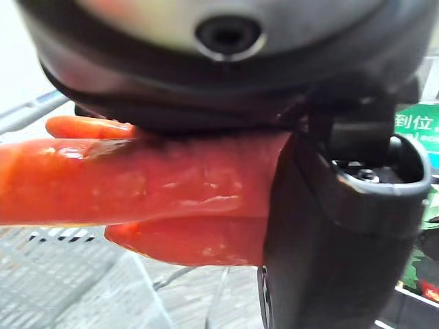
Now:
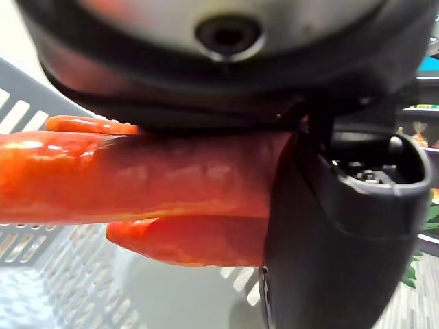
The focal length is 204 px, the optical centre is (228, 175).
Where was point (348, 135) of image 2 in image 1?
moved
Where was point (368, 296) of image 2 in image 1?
on the gripper
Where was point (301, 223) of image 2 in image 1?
on the gripper
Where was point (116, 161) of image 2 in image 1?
moved
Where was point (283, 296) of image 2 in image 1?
on the gripper
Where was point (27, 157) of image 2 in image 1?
moved
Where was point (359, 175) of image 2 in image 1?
on the gripper
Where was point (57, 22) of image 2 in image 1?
on the gripper
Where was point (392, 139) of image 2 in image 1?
on the gripper
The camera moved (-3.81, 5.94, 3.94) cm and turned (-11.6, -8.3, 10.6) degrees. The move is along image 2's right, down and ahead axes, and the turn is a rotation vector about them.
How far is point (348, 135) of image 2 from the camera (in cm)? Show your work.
In image 1: it moved, so can't triangulate
Estimated depth ≈ 5.1 cm
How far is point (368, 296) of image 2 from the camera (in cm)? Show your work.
In image 1: it moves with the camera, so can't triangulate
Estimated depth ≈ 4.9 cm
